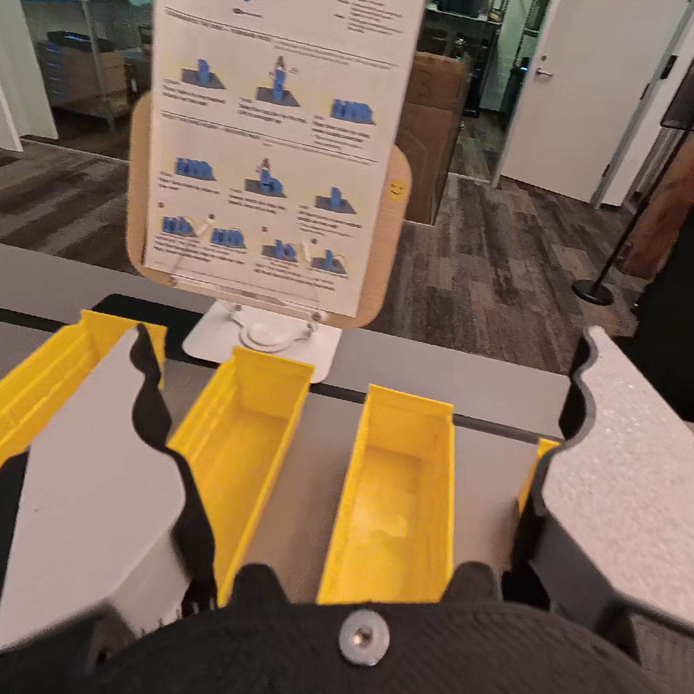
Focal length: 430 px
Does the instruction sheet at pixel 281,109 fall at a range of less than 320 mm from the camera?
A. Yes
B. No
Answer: B
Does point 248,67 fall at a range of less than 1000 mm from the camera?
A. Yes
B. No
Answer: A
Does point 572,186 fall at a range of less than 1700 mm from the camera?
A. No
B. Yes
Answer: A
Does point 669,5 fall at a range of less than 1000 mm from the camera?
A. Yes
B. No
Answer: B
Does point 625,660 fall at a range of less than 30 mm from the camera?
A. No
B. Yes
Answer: A
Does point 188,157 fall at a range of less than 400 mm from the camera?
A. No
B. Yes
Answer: A
